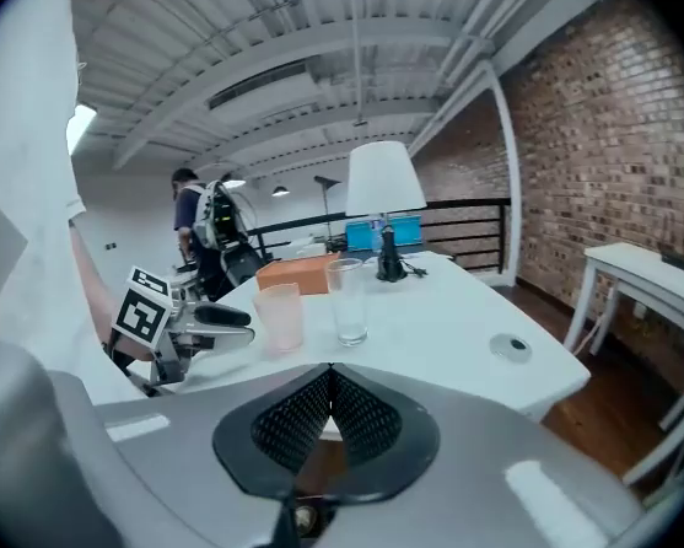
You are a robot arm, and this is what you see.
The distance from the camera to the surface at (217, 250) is 979 mm.
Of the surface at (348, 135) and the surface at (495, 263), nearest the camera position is the surface at (495, 263).
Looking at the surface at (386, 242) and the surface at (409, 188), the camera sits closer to the surface at (409, 188).
